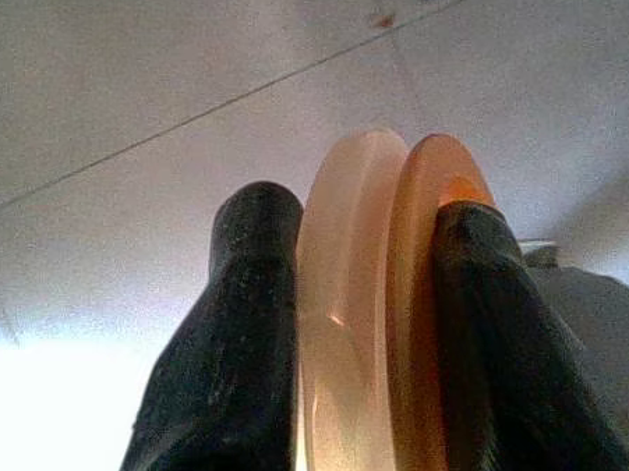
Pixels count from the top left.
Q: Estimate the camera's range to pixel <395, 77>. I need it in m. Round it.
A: Its depth is about 0.62 m.
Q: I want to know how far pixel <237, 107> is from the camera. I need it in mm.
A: Close to 650 mm.
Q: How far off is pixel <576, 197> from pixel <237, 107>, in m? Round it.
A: I'd say 0.39 m.
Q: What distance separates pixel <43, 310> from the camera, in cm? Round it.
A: Estimated at 72 cm.
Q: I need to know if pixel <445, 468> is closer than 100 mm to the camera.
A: Yes
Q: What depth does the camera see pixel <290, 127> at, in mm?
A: Depth: 645 mm.
